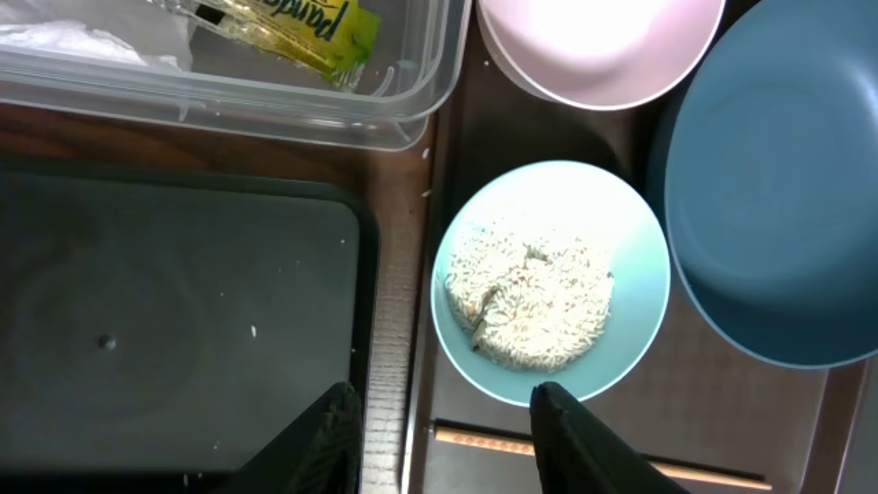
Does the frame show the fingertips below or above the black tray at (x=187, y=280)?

The fingertips appear below the black tray at (x=187, y=280) in the frame.

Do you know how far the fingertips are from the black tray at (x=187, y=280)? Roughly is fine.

Looks like 190 mm.

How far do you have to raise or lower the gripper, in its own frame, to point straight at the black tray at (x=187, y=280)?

Move the gripper 45 mm down.

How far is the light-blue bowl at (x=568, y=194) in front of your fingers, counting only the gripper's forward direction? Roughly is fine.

147 mm forward.

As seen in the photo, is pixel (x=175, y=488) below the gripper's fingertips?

Yes.

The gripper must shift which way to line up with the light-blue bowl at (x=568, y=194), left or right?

Easy: right.

